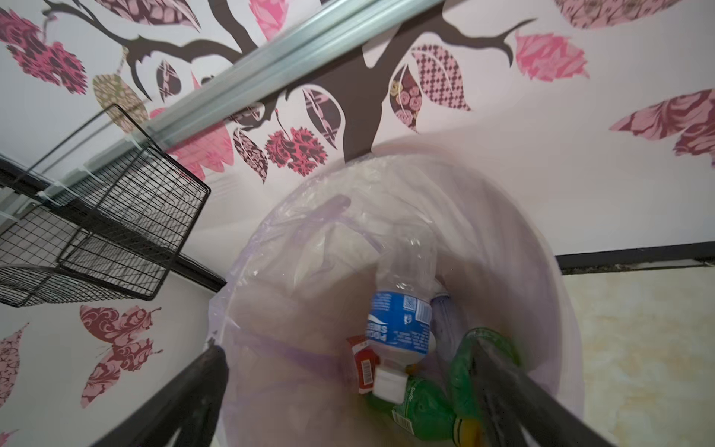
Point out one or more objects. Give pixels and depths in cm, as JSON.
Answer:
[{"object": "blue-labelled bottle", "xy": [402, 321], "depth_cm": 26.8}]

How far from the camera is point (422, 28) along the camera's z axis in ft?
0.719

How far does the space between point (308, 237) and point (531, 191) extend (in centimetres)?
31.1

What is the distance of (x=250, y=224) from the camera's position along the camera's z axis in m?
0.505

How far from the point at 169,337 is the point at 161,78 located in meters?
0.589

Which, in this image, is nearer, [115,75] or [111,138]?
[115,75]

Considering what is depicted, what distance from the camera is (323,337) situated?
0.337m

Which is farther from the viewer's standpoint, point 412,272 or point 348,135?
point 348,135

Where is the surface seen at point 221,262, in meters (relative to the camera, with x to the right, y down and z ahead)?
(-0.330, 0.123, 0.659)

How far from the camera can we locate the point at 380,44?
0.762ft

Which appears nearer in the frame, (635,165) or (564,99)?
(564,99)

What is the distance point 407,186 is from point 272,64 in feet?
0.551

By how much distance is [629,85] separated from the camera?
0.780 feet

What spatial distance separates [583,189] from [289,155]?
39.7cm

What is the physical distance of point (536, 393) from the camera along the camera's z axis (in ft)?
0.215

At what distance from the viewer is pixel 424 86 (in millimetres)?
259

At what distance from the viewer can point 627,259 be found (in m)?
0.370

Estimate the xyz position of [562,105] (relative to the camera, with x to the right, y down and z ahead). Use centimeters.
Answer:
(22.3, -10.3, 25.8)
